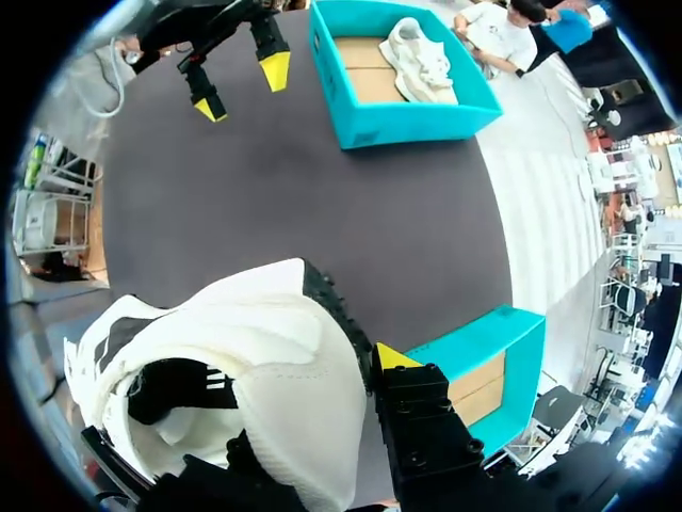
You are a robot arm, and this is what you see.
Is point (402,348) or is point (503,337) the farther one from the camera? point (402,348)
How far off is point (310,142) from point (501,324), in cm? Round it. Don't use digits. fifty-two centimetres
Point (429,346) and point (258,173): which is further from the camera? point (429,346)
